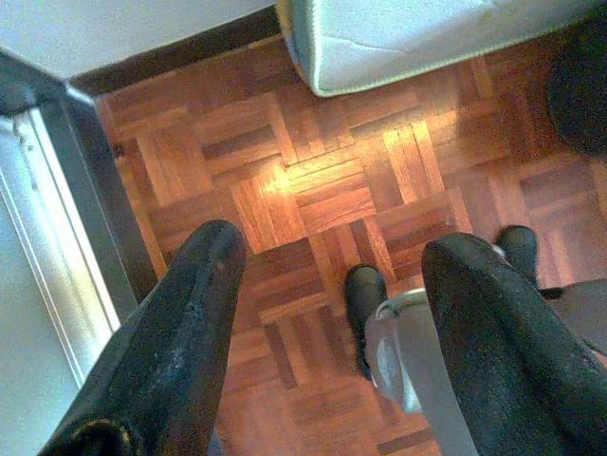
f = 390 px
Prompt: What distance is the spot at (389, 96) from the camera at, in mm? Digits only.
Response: 634

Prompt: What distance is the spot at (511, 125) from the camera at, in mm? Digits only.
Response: 635

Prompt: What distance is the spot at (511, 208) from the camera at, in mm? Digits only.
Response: 647

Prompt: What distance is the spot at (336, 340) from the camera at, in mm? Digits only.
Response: 673

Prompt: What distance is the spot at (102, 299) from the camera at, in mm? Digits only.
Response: 577

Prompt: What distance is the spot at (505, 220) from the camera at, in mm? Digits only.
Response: 649

